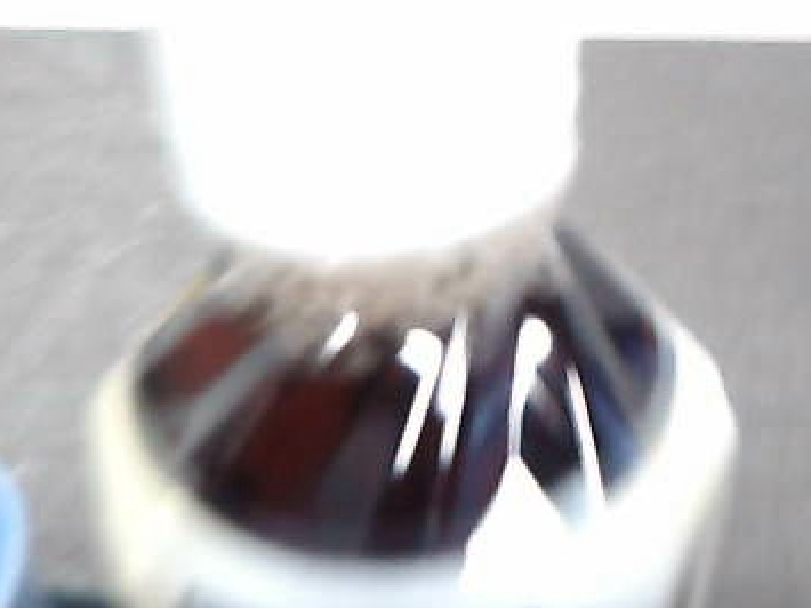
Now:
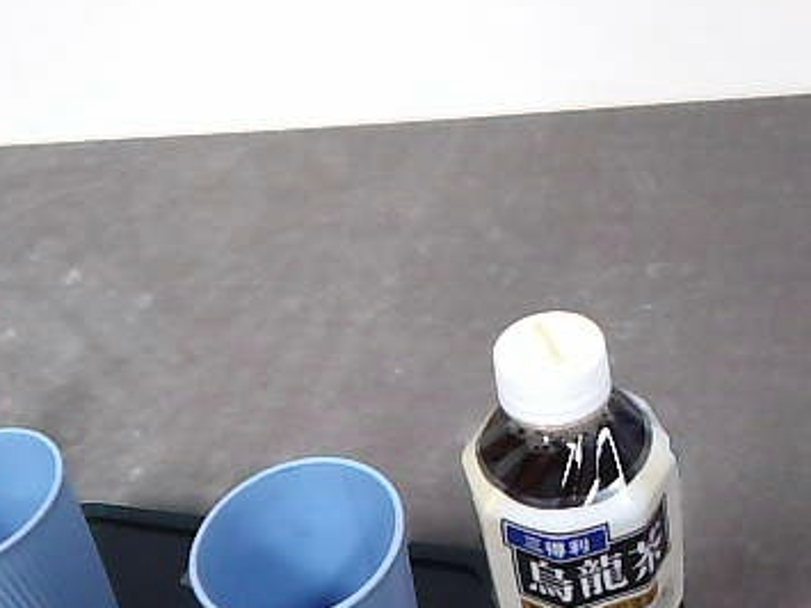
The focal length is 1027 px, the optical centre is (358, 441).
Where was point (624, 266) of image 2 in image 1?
hidden
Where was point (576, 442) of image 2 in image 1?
[446, 343]
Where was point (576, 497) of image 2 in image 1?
[441, 524]
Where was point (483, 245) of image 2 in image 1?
hidden
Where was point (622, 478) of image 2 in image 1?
[593, 478]
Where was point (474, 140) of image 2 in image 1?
hidden
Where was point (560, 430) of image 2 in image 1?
[399, 290]
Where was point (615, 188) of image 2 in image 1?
hidden
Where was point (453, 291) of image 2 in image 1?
hidden
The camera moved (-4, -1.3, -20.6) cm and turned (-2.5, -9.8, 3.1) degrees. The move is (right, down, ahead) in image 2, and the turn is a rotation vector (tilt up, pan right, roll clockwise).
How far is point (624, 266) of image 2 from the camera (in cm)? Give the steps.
Match in image 1: hidden, so can't triangulate
Estimated depth ≈ 62.2 cm
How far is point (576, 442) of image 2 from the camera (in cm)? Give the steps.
Match in image 1: (446, 343)
Lens distortion: small
Corrected for the turn = (446, 343) rotated by (2.5, 9.8, -3.1) degrees = (621, 284)
Shift in y = 284 - 442 = -158 px
Pixels from centre = 284 - 441 = -157 px
Depth = (focal length * move down - pixels from centre * move ahead) / shift = (1027 * (-1.3) - (-157) * (-20.6)) / (-158) = (-1335.1 - 3234.2) / (-158) = -4569.3 / (-158) = 28.9 cm
